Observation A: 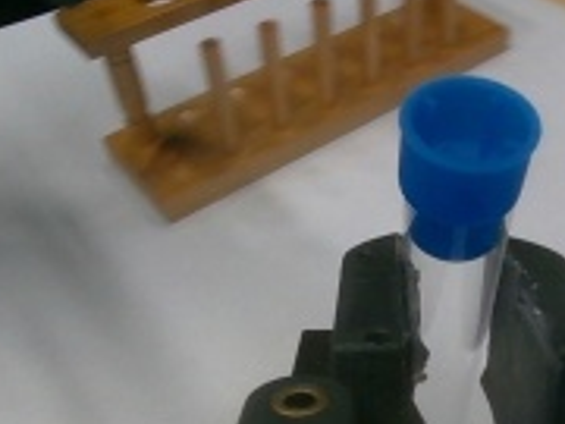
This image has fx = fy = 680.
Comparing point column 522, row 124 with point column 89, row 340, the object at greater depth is point column 89, row 340.
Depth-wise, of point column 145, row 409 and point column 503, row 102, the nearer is point column 503, row 102.
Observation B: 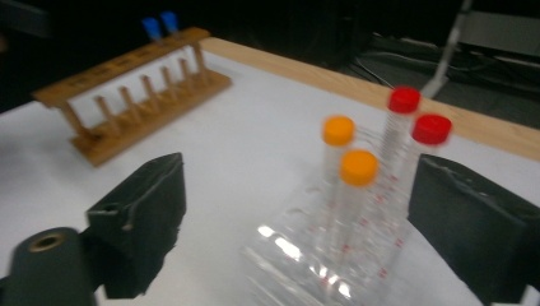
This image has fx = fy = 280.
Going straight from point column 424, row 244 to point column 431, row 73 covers 1762 millimetres.
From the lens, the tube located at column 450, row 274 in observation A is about 74 millimetres away.
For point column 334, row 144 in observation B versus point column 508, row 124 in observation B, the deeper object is point column 508, row 124 in observation B.
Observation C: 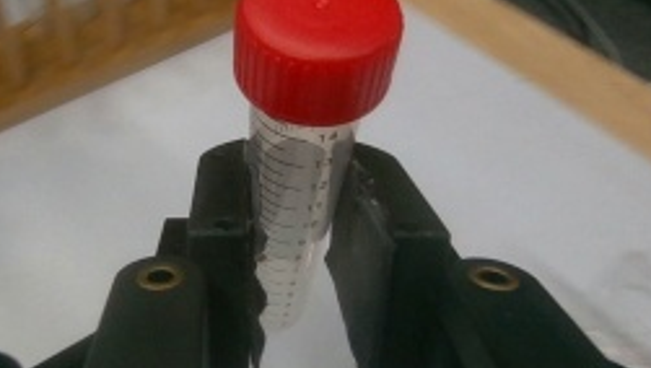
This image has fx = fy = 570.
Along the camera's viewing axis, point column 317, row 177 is 79 millimetres out.
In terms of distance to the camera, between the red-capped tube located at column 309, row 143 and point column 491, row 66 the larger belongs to point column 491, row 66.
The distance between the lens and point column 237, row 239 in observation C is 74 millimetres.
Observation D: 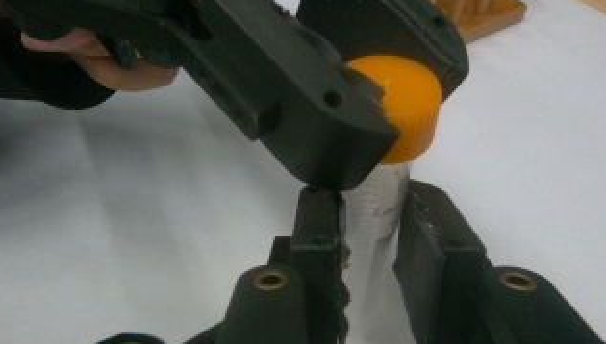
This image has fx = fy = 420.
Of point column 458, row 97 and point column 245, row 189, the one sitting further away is point column 458, row 97.
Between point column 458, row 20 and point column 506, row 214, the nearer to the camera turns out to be point column 506, row 214.
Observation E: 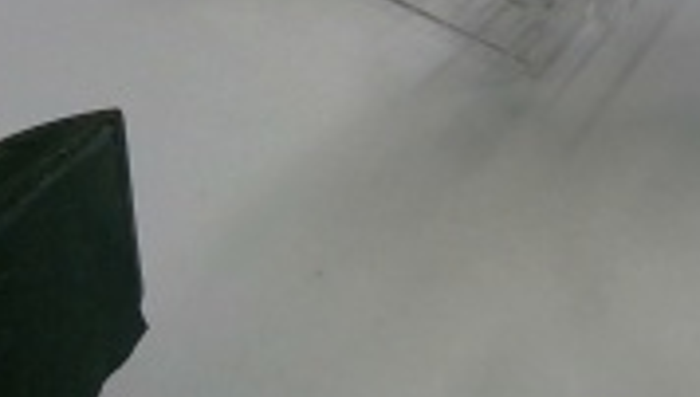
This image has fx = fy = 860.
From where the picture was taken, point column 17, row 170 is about 75 millimetres away.
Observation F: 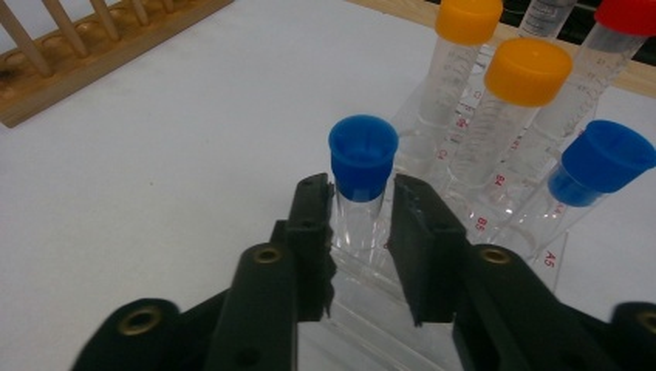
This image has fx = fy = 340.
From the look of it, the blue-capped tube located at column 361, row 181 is 72 millimetres from the camera.
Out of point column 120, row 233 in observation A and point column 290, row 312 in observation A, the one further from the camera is point column 120, row 233 in observation A.
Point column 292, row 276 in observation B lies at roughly 161 millimetres from the camera.
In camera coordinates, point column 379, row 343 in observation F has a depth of 160 millimetres.
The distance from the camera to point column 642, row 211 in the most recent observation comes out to 210 millimetres.
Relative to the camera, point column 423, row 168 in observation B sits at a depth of 85 millimetres.
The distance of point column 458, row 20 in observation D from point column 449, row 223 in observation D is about 292 millimetres.
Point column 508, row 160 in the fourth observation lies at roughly 256 millimetres from the camera.
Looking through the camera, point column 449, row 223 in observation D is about 80 millimetres away.
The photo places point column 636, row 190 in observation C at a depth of 334 millimetres.
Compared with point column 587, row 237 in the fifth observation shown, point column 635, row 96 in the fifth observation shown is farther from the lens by 51 millimetres.
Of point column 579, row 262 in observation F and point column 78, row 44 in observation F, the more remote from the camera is point column 78, row 44 in observation F.
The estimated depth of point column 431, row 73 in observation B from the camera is 1678 millimetres.
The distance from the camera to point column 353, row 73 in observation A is 390 millimetres.
